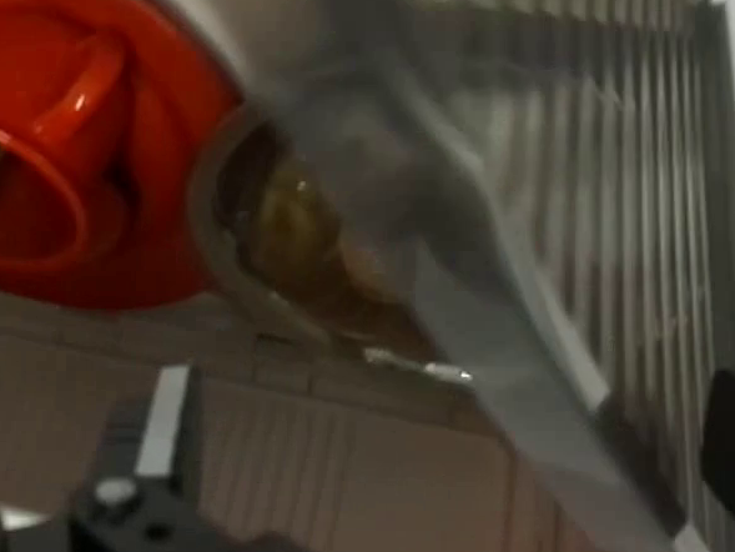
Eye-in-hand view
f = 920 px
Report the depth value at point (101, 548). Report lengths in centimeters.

Close to 10.5 centimeters.

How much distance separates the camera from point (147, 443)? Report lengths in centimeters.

Estimated at 12.7 centimeters.

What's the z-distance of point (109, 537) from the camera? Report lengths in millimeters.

104 millimeters, roughly.

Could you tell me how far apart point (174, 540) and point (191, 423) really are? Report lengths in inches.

Just about 1.3 inches.

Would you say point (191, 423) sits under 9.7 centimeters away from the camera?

nope

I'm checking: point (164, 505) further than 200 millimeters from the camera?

nope

